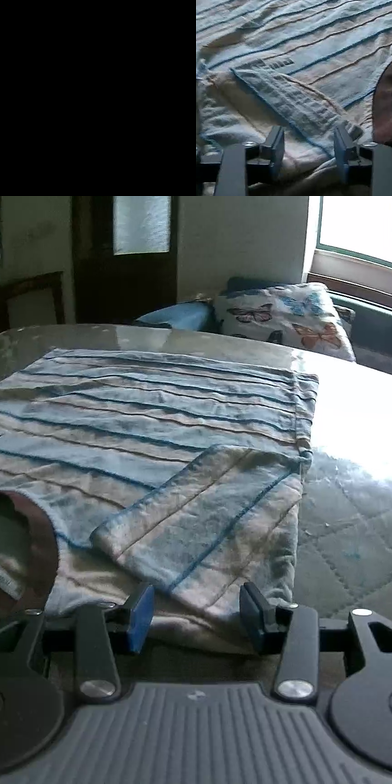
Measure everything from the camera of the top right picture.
From the camera, how far is point [293, 16]?
=> I'd estimate 367 mm.
Let me know whether the blue-and-tan striped towel at [307, 28] is farther from the camera than 230 mm. Yes or no?
=> Yes.
So how far away from us is point [200, 7] in this picture?
=> 455 mm, roughly.
the depth at point [309, 40]?
=> I'd say 310 mm.
For my depth test, please say which of point [335, 60] and point [369, 4] is the farther object.
=> Point [369, 4] lies farther out.
How far off is point [320, 43] from whoever took this picture?
=> Looks like 302 mm.
Camera distance of point [366, 30]?
=> It's about 300 mm away.
